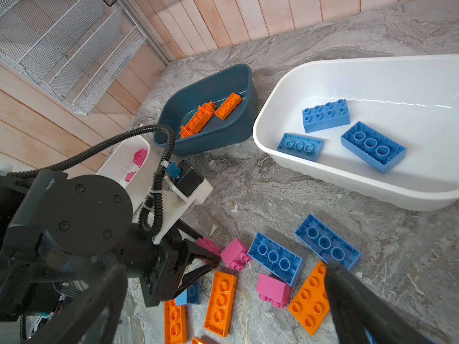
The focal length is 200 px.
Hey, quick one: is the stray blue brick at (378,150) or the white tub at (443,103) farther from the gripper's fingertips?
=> The white tub
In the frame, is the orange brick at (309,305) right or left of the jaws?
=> Right
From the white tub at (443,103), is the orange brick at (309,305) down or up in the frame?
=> Down
